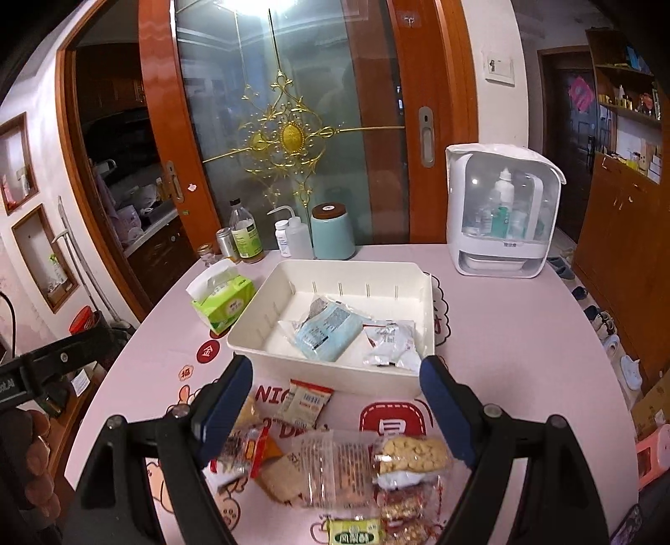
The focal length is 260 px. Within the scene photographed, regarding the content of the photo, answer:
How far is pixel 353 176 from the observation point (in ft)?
2.158

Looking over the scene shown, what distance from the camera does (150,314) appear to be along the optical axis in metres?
0.615

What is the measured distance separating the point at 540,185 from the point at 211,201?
0.897 m

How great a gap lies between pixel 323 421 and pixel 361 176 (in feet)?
1.970

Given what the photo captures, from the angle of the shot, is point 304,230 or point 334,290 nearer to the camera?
point 334,290

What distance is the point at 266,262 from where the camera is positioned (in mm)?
735

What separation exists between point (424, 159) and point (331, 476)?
687mm

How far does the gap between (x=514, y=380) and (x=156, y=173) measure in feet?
7.722

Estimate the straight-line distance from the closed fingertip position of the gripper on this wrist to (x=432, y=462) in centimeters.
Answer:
23.5

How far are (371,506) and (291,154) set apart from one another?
29.96 inches

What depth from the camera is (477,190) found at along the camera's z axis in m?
0.440

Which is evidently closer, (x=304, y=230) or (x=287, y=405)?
(x=287, y=405)

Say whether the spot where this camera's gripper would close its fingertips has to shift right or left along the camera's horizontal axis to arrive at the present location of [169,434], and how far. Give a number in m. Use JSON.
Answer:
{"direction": "left", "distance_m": 0.053}

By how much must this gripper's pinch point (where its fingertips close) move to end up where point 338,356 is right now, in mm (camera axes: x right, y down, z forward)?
(3, 81, 302)

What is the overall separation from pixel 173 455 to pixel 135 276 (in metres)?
1.526

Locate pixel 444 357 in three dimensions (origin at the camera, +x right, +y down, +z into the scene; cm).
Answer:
(18.5, 11.8, 40.0)

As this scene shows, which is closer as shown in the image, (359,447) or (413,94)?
(359,447)

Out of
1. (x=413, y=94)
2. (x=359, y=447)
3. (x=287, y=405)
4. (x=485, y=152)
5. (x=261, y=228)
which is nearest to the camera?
(x=359, y=447)

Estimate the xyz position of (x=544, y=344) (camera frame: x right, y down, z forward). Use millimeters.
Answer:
(404, 109, 365)

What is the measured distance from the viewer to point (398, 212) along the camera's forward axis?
2.300 ft

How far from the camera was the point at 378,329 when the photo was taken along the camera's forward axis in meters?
0.415

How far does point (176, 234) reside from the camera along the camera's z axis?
1.519 metres

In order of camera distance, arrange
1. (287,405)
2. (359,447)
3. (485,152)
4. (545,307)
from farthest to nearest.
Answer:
(545,307)
(485,152)
(287,405)
(359,447)

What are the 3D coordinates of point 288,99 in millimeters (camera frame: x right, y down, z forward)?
(-123, -492, 528)

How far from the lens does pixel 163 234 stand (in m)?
1.398

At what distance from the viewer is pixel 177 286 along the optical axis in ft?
2.325

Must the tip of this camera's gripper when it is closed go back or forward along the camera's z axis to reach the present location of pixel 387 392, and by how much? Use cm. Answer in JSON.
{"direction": "forward", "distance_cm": 21.8}
